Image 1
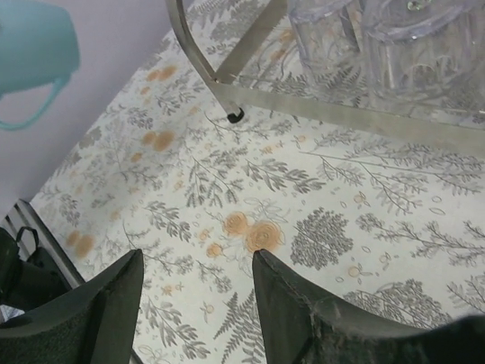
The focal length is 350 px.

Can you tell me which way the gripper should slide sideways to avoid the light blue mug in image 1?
right
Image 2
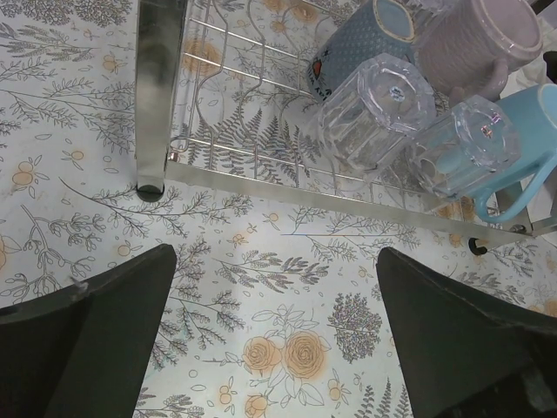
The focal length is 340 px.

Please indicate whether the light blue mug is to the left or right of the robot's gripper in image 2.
right
